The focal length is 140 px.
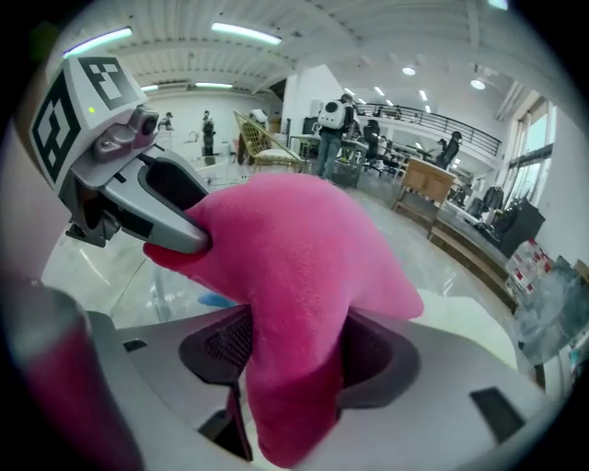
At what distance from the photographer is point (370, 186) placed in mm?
2151

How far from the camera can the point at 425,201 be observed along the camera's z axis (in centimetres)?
154.3

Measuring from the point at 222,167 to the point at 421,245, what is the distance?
1636 millimetres

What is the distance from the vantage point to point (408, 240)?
3.627ft

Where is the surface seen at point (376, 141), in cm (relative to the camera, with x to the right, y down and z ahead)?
(158.0, -191.3, 228.1)

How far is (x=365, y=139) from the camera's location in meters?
2.384

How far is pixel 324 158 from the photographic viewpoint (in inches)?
82.82

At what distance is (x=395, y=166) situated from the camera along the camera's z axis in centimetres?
344.5

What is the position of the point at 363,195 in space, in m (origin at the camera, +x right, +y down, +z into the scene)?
(1.013, -0.632, 2.037)

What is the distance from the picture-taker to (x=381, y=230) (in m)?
1.177

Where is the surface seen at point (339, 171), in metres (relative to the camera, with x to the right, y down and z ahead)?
(0.729, -1.158, 2.336)

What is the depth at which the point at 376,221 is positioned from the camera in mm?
1330

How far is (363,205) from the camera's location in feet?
5.450
